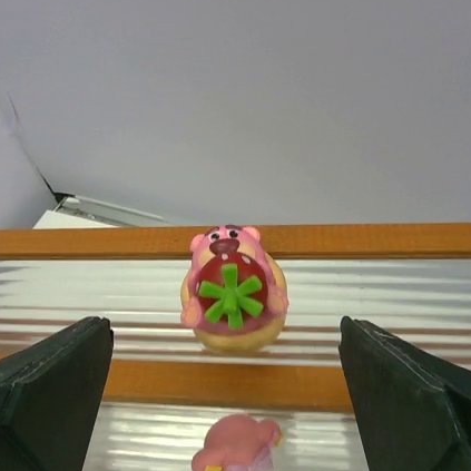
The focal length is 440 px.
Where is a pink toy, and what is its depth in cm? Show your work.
Location: (234, 454)
Edge pixels: (204, 442), (271, 457)
Span in pixels = sqrt((271 - 204)^2 + (457 - 442)^2) = 69 px
Physical span ≈ 4.2 cm
Distance = focal length * physical span / span in pixels = 440 * 4.2 / 69 = 26.8 cm
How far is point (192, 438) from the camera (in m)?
0.322
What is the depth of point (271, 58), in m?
0.385
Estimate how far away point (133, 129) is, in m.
0.541
